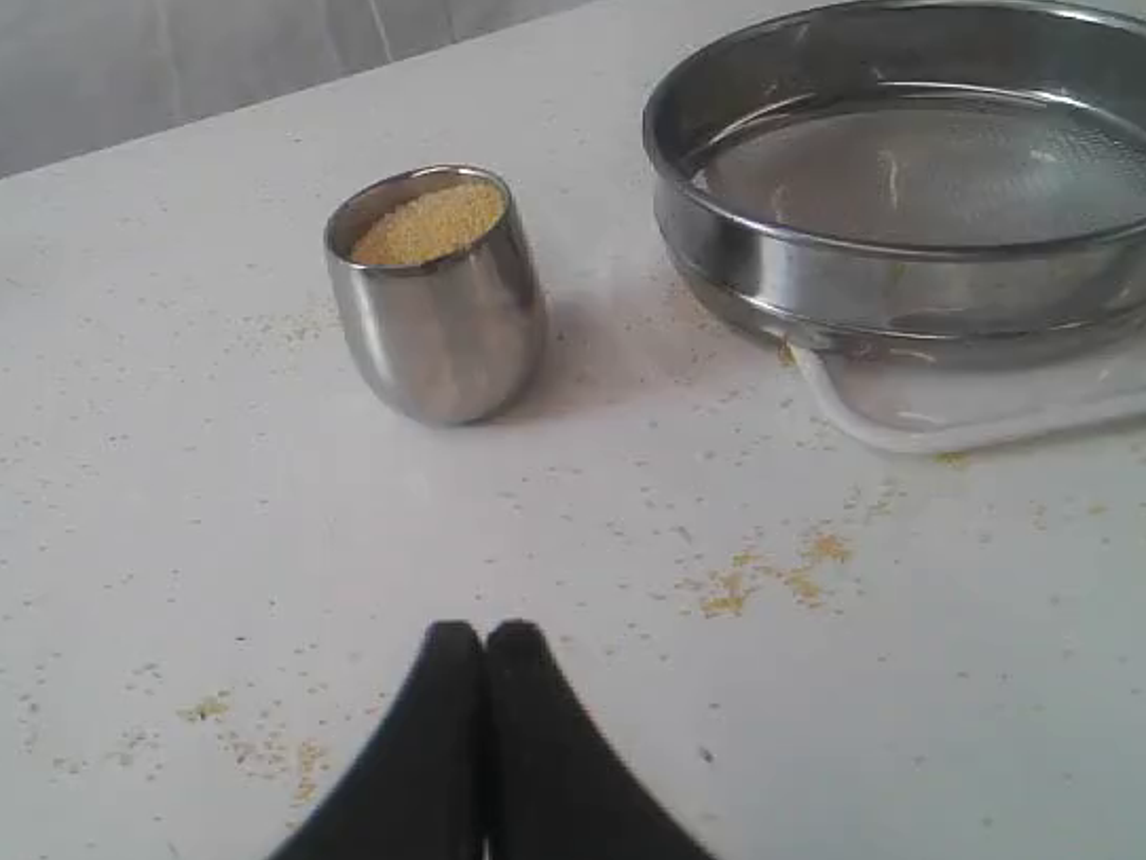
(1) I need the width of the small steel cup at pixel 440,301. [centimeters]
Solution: 6.7 cm
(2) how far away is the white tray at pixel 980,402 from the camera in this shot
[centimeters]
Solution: 33.9 cm
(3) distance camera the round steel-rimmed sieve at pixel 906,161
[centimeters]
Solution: 45.1 cm
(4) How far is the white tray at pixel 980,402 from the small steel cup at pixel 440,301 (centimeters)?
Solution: 17.7 cm
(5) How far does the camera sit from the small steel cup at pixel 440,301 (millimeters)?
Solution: 334 mm
